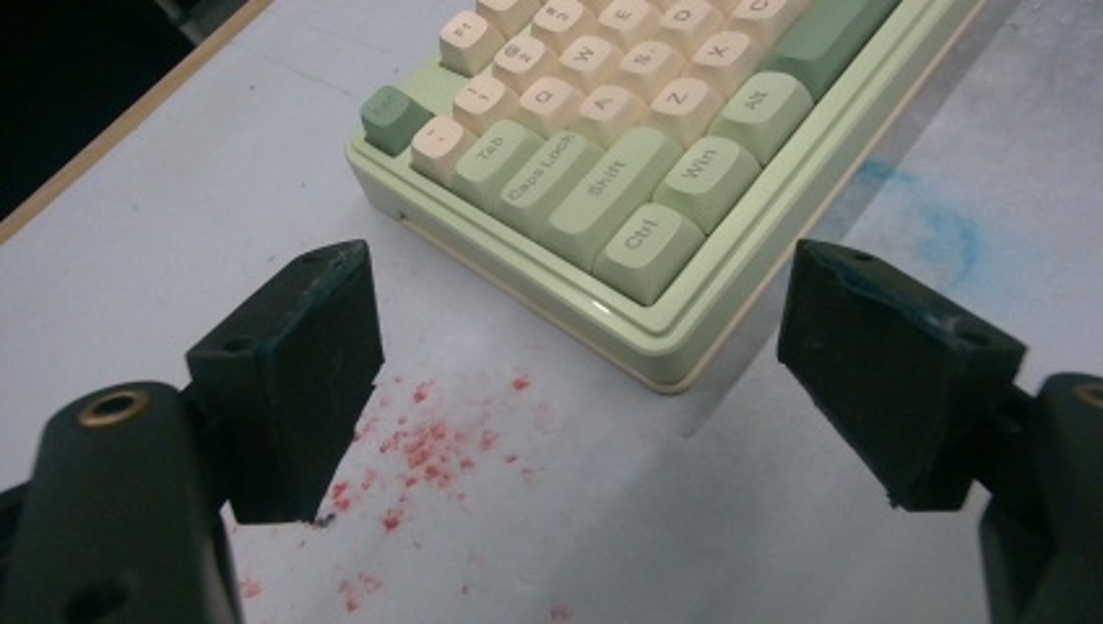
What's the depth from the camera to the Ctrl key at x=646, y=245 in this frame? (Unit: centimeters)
The distance between the lens and the Ctrl key at x=646, y=245 is 13.0cm.
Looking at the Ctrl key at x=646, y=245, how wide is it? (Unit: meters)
To fit around the Ctrl key at x=646, y=245, the fingers should spread 0.017m.
